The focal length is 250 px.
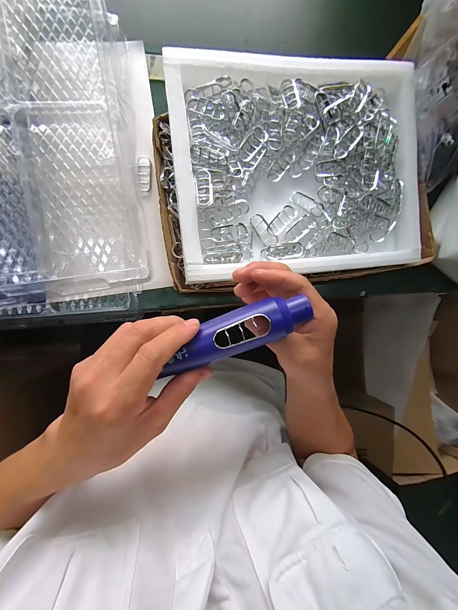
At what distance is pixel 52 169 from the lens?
11.77 inches

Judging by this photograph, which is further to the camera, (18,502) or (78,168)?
(78,168)

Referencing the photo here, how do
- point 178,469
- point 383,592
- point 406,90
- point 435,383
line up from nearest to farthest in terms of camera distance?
1. point 383,592
2. point 178,469
3. point 406,90
4. point 435,383

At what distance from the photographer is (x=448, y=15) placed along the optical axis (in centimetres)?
33.4

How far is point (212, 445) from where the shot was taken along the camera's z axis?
31.6 cm

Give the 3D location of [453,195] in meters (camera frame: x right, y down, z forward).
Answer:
(0.359, -0.176, 0.404)

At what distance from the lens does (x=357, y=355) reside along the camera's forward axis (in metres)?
0.795

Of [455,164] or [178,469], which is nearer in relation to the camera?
[178,469]

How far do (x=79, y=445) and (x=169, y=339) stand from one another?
0.107 metres

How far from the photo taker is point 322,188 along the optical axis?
356 mm

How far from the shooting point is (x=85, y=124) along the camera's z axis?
312 mm

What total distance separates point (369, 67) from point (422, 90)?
4.04 inches

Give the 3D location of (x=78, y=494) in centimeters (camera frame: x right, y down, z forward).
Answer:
(-16.9, 21.2, 28.4)

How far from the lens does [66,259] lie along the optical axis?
12.12 inches

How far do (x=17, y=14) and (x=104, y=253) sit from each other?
286mm

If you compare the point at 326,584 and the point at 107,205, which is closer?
the point at 326,584

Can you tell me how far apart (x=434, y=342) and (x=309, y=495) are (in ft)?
3.241

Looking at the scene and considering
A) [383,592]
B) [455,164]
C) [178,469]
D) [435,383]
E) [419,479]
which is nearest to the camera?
[383,592]

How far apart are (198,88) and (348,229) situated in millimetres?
270

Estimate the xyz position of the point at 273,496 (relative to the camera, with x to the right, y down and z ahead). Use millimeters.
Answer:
(45, 194, 256)

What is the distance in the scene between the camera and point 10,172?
292 mm

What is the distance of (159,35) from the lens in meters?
0.481

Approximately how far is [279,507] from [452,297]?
1002 mm
